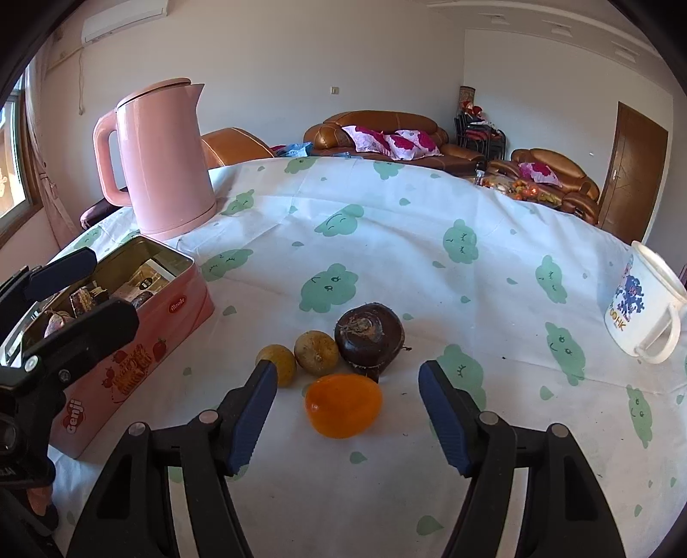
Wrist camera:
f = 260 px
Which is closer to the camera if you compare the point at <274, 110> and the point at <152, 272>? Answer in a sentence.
The point at <152, 272> is closer.

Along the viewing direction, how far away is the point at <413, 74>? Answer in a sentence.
It's 2.47 metres away.

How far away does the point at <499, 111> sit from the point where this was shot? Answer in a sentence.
It's 2.76 metres away.

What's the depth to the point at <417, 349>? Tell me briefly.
0.17 metres from the camera.

